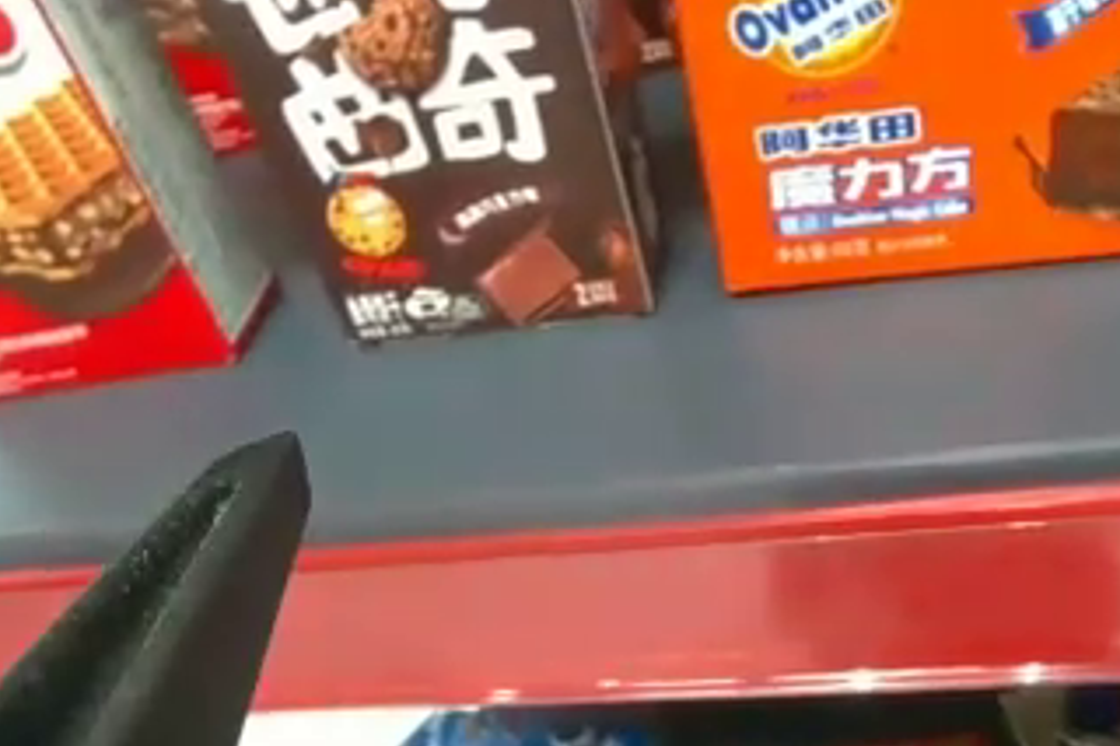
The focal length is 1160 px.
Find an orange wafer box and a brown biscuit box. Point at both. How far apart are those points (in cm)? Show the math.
Orange wafer box: at (1016, 85), depth ~ 25.5 cm
Brown biscuit box: at (425, 29), depth ~ 25.8 cm
Offset in the image plane ~ 13.3 cm
Depth offset = 25.8 - 25.5 = 0.3 cm
Distance = sqrt(offset in the image plane**2 + depth offset**2) = sqrt(13.3**2 + 0.3**2) = 13.3 cm
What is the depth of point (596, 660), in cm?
26.0
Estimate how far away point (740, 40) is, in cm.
25.5
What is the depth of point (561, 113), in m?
0.268
